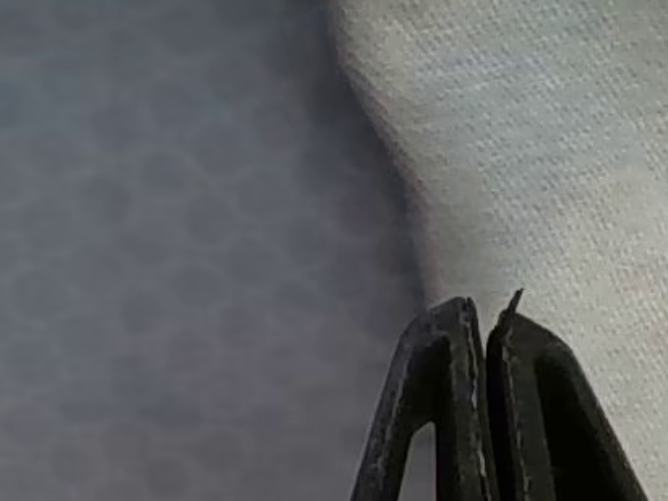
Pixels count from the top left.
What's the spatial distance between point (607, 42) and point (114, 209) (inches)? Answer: approx 2.6 inches
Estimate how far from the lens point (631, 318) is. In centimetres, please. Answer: Approximately 14.9 centimetres.
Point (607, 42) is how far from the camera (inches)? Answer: The depth is 5.3 inches.
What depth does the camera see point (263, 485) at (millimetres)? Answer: 152 millimetres from the camera.
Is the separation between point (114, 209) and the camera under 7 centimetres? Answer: No.
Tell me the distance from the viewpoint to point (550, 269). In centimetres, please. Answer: About 14.1 centimetres from the camera.
